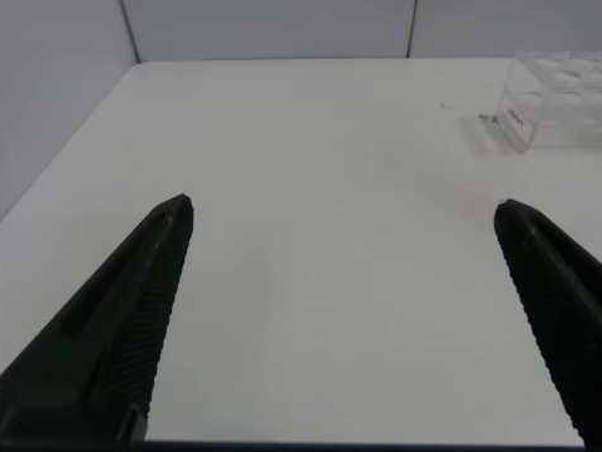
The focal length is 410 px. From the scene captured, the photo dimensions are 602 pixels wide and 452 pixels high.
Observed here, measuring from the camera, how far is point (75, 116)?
445mm

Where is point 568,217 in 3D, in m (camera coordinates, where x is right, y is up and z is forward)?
(0.221, 0.007, 0.329)

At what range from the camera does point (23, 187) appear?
369 millimetres

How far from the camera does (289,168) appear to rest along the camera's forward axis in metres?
0.388

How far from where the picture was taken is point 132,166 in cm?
39.8

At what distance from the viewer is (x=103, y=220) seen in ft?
1.124

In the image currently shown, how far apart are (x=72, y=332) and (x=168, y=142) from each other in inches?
15.18

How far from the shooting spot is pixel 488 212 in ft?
1.103

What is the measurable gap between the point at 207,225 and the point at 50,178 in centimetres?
17.6

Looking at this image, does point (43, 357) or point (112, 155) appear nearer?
point (43, 357)

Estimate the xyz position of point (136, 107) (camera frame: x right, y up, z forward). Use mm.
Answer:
(-197, 142, 485)

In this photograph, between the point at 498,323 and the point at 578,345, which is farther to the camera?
the point at 498,323

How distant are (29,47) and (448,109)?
431 millimetres

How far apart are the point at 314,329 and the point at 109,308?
200 mm

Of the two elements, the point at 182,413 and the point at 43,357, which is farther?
the point at 182,413

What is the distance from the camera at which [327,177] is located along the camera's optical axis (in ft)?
1.236

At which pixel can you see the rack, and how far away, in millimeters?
(590, 101), 382 millimeters

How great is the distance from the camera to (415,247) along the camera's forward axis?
1.021 feet
